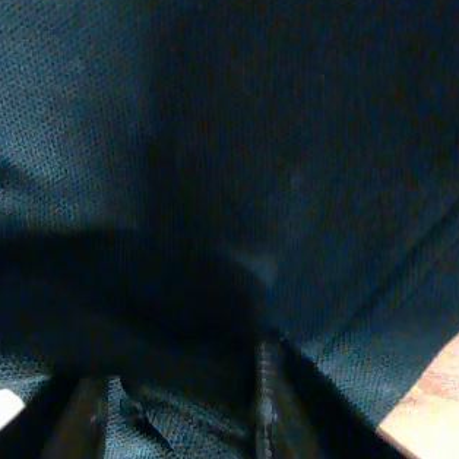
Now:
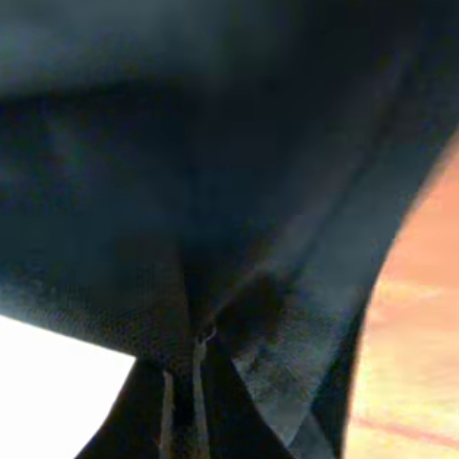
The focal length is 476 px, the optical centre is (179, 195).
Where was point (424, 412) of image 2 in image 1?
out of view
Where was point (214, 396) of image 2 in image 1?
on the gripper
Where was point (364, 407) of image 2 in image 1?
out of view
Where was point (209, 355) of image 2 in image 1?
on the gripper
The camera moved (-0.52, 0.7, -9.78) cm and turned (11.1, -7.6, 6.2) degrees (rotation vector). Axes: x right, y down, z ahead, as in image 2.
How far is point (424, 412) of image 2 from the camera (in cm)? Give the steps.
Match in image 1: out of view, so can't triangulate
Depth by eye ≈ 19.6 cm
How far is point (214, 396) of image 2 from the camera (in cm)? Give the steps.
Match in image 1: it moves with the camera, so can't triangulate
Depth by eye ≈ 6.6 cm
